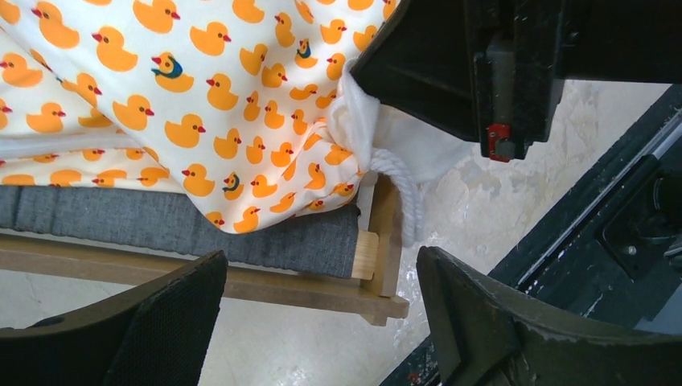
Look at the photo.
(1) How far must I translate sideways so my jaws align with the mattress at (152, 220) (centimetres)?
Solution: left 11 centimetres
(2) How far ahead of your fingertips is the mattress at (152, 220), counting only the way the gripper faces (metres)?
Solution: 0.04 metres
